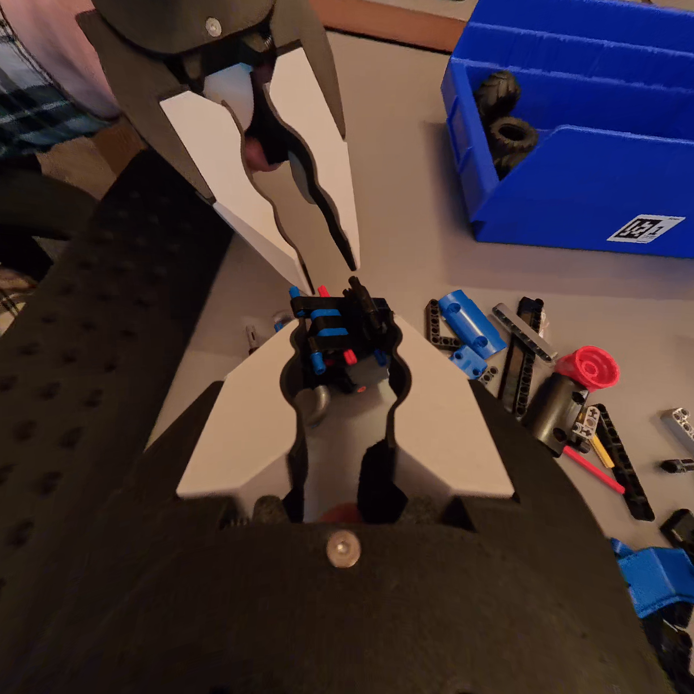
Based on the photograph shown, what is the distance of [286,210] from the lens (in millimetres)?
260

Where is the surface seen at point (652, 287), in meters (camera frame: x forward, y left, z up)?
(0.262, -0.275, 0.053)

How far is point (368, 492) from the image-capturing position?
17.3 centimetres

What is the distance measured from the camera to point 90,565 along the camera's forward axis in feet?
0.17

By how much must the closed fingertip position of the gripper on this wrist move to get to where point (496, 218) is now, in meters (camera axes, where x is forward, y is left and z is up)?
(0.083, -0.121, 0.089)

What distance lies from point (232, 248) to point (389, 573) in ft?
0.80

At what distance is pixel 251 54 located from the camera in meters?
0.13

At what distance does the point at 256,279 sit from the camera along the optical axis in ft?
0.74

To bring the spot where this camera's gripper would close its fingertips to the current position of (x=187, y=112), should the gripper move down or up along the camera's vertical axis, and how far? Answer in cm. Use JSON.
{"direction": "up", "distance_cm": 8.5}

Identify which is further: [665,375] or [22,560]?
[665,375]

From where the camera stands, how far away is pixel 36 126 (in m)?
0.21

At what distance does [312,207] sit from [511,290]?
0.620 ft

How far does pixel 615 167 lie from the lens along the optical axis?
0.19m

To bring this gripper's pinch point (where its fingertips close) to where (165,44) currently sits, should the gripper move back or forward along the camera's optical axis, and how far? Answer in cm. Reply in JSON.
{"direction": "back", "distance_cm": 3.7}

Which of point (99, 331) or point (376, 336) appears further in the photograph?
point (99, 331)

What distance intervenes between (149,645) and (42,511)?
0.16 m

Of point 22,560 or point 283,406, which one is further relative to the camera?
point 22,560

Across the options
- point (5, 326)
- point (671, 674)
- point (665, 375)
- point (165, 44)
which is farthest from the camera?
point (5, 326)

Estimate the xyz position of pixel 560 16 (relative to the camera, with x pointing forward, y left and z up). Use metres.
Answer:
(0.267, -0.196, 0.304)

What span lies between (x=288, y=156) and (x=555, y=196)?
191mm

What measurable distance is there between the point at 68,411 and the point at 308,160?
18.5cm

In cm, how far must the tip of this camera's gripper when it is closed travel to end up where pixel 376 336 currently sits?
2.7

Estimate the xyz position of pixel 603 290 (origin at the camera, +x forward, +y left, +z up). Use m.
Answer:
(0.255, -0.225, 0.050)

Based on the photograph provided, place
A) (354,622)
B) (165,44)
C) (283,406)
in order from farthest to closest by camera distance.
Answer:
(165,44) → (283,406) → (354,622)

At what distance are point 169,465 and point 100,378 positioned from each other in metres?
0.14

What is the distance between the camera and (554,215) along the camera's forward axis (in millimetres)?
231

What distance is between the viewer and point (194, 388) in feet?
0.62
